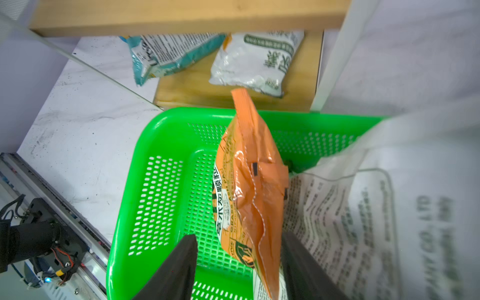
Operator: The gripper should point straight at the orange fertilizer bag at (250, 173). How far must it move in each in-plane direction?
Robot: Right 0.9 centimeters, then up 1.6 centimeters.
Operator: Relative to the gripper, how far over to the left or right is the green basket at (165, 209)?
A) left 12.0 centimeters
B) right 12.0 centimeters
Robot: A
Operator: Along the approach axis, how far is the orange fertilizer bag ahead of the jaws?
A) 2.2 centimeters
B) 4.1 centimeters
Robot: B
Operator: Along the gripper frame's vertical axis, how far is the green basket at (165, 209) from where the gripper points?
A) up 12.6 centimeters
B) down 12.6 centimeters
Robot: B
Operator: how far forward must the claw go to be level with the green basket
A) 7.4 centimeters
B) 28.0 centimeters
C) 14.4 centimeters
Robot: C
